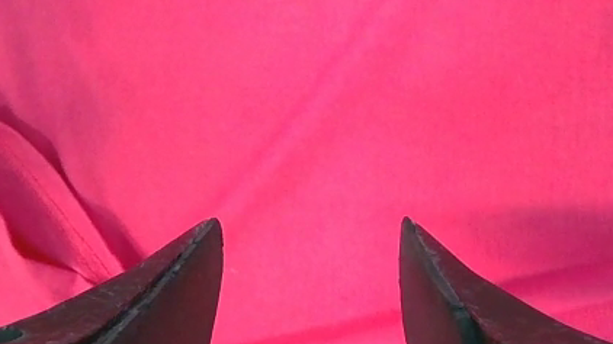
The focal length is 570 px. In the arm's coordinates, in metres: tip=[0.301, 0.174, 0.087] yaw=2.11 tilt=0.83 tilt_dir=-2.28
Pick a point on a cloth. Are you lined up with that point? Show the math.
Cloth: pixel (512, 45)
Going straight down, the gripper lands at: (381, 194)
Offset right in the image ≈ 0.047 m
Offset up in the image ≈ 0.055 m
Image right, in the arm's axes = (cos(yaw), sin(yaw)) = (cos(2.11), sin(2.11)) = (-0.513, 0.858)
Image up, in the arm's axes = (-sin(yaw), cos(yaw)) = (-0.858, -0.513)
Move = offset right * image right + offset up * image up = 0.047 * (-0.513, 0.858) + 0.055 * (-0.858, -0.513) = (-0.071, 0.012) m
New position = tip + move = (0.301, 0.174) + (-0.071, 0.012) = (0.230, 0.186) m
Length of the move = sqrt((-0.071)^2 + 0.012^2) = 0.072 m
Lined up (within 0.02 m)? 0.072 >= 0.02, so no
